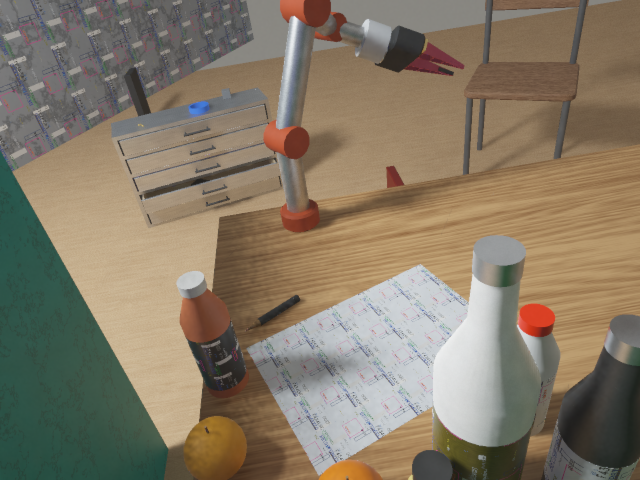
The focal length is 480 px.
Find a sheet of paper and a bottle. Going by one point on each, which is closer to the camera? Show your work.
Sheet of paper: pixel (360, 364), depth ≈ 61.1 cm
Bottle: pixel (487, 373), depth ≈ 32.2 cm
Compare the depths: 32.2 < 61.1
Closer to the camera: bottle
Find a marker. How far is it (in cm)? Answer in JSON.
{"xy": [275, 312], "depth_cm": 69.5}
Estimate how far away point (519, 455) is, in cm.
36.7
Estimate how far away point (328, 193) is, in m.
2.431
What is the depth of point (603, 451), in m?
0.351
